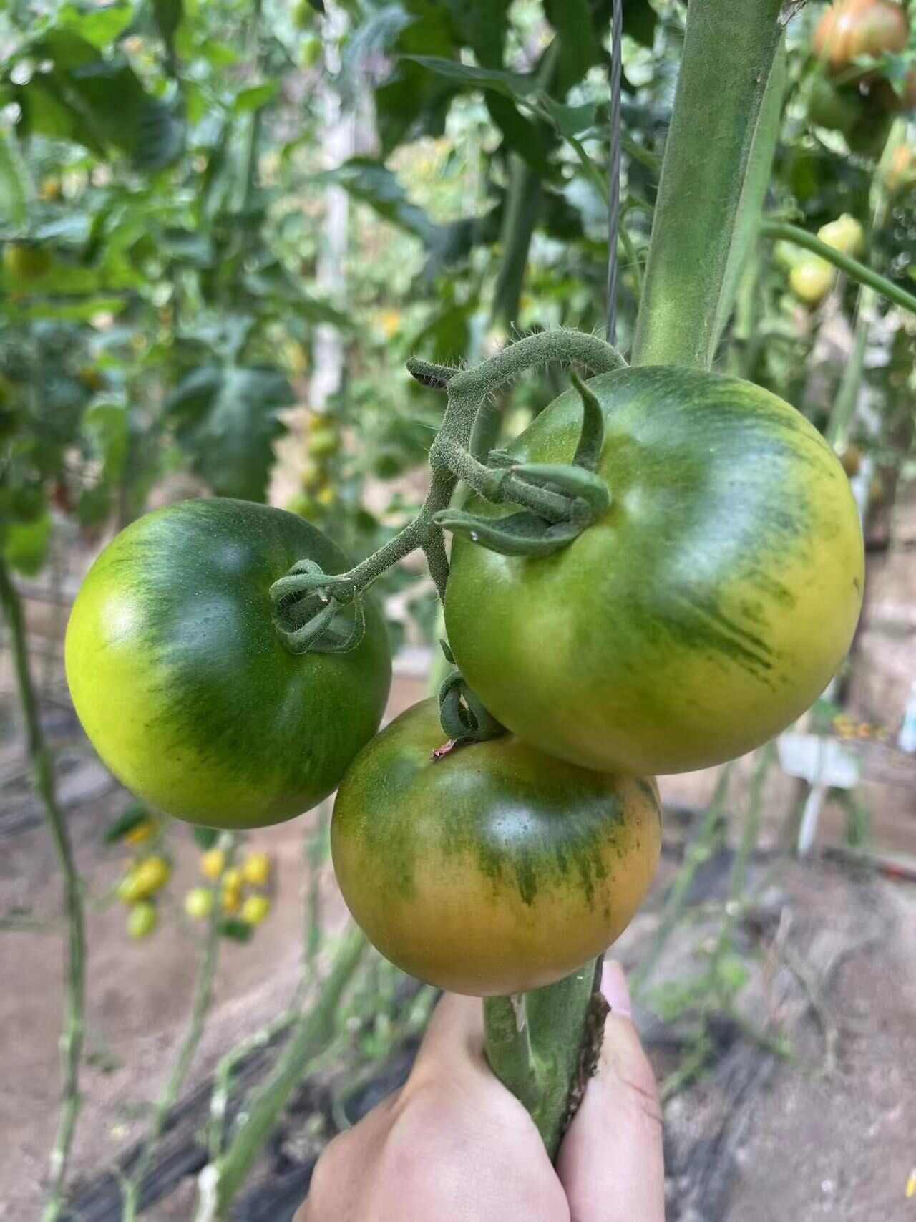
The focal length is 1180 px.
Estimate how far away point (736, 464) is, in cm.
19.8
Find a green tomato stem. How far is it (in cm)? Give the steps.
Position in the image: (464, 459)
Opposite edges: (293, 648), (579, 333)
Size in pixels = √((579 − 293)² + (648 − 333)²) = 425 px
True size ≈ 7.8 cm
Distance from the camera = focal length × true size / size in pixels = 1180 × 7.8 / 425 = 21.7 cm
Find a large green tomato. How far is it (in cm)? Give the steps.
Position in the image: (670, 579)
Opposite edges: (523, 737), (812, 429)
Size in pixels = √((812 − 523)² + (737 − 429)²) = 422 px
True size ≈ 7.1 cm
Distance from the camera = focal length × true size / size in pixels = 1180 × 7.1 / 422 = 19.9 cm
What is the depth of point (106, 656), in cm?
24.7
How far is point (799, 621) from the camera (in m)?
0.195
